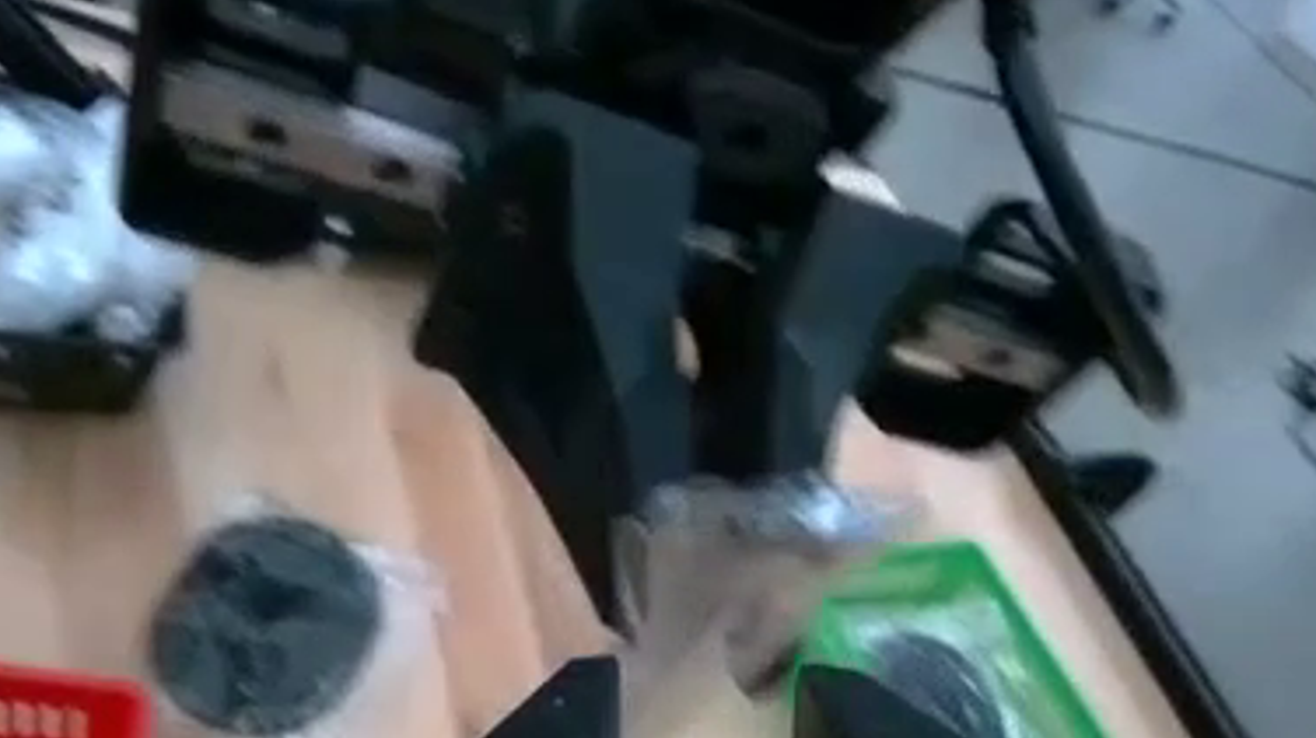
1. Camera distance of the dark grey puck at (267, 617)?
Approximately 415 mm
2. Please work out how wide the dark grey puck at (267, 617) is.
Approximately 74 mm
